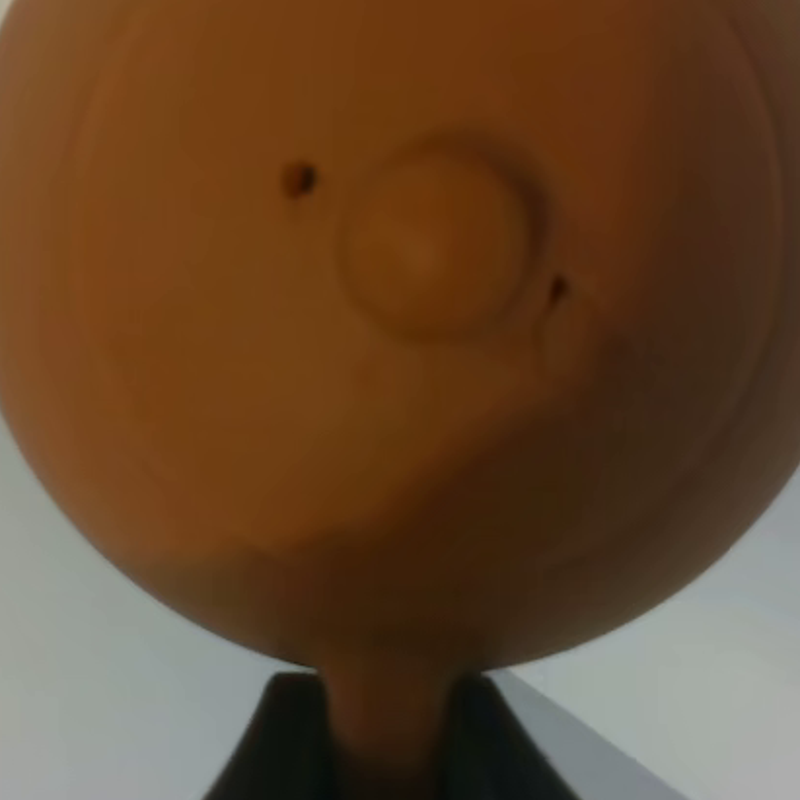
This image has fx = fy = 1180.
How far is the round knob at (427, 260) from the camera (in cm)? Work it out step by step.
Real size: about 1.4 cm
Edge pixels: (381, 322), (497, 168)
Size in the image = sqrt((497 - 381)^2 + (322 - 168)^2) = 193 px
Distance from the camera = focal length * real size / size in the image = 1180 * 1.4 / 193 = 8.6 cm
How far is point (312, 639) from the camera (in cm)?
10.2
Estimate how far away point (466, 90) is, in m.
0.088
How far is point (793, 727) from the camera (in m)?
0.278
